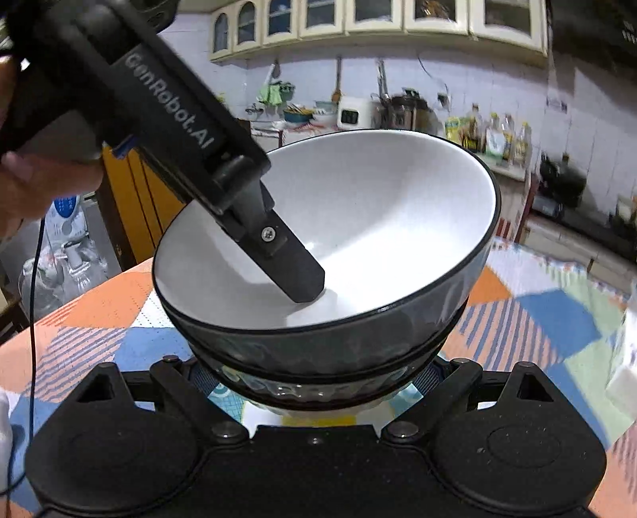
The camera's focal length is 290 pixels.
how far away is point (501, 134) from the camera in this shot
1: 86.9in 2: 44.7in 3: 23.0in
2
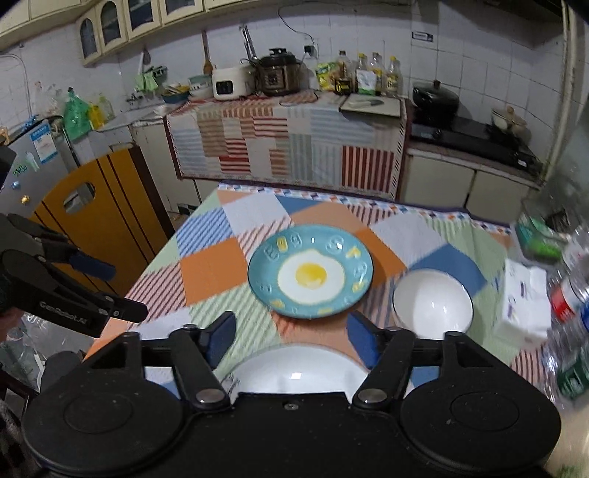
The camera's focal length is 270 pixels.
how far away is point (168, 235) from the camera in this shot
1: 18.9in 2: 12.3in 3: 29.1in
3
